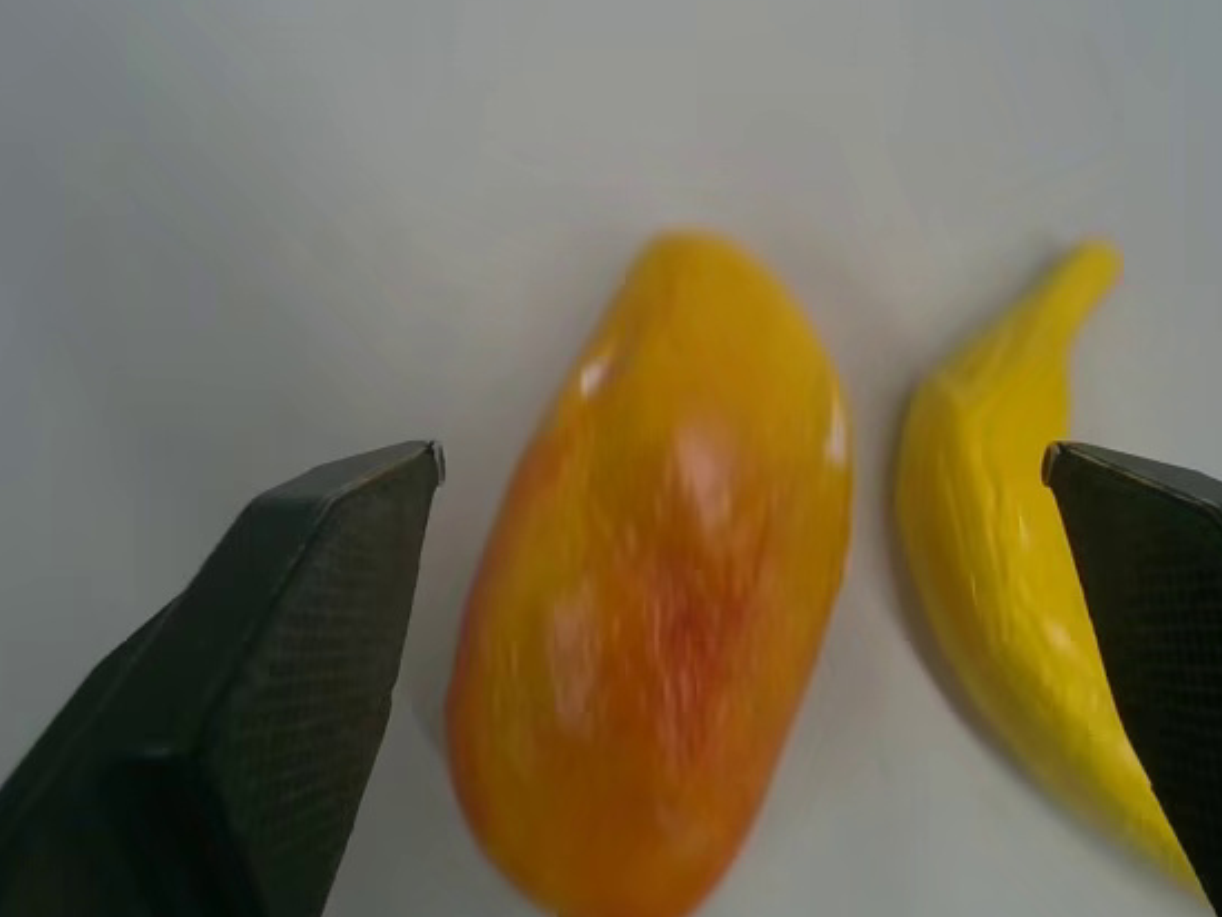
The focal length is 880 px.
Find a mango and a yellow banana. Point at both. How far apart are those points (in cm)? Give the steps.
Mango: pixel (655, 590), depth ≈ 11.6 cm
Yellow banana: pixel (980, 526), depth ≈ 13.9 cm
Offset across the image ≈ 5.1 cm
Depth offset = 13.9 − 11.6 = 2.3 cm
Total distance = √(offset across the image² + depth offset²) = √(5.1² + 2.3²) = 5.6 cm
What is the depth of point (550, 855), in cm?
11.5
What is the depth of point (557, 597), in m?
0.116
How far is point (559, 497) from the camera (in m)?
0.121
